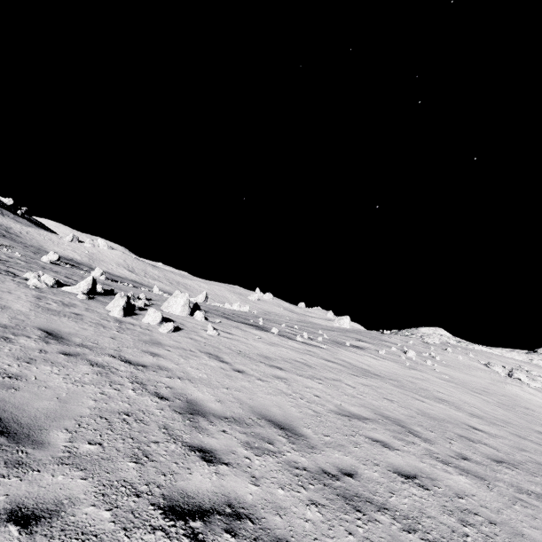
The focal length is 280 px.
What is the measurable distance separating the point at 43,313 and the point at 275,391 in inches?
283

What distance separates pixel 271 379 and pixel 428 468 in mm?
4098

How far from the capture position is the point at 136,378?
567 centimetres

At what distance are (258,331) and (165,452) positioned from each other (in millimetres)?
12127

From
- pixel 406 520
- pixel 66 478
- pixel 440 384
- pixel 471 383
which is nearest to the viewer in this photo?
pixel 66 478

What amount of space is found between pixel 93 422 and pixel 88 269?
1781 inches

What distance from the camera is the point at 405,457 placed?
582 cm

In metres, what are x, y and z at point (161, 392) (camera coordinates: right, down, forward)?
(-2.10, 2.35, 5.39)

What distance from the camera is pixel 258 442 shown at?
184 inches

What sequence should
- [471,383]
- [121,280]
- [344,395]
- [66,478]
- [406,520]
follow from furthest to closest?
[121,280] > [471,383] > [344,395] > [406,520] > [66,478]

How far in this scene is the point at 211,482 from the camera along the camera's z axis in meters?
3.43

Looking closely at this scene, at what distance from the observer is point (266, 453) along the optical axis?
441cm

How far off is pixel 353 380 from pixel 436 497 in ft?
20.9

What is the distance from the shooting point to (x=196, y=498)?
10.2 ft

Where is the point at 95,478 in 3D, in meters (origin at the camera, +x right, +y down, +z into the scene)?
(-1.86, 2.20, 2.95)

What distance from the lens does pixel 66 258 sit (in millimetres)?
50015

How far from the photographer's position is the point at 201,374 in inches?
273

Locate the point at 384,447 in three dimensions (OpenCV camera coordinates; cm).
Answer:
(237, 372, 597)

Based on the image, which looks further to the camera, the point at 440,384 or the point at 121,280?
the point at 121,280

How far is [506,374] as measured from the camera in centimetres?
2324

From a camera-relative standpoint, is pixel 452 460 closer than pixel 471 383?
Yes

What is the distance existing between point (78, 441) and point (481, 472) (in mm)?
7892

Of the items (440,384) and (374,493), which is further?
(440,384)
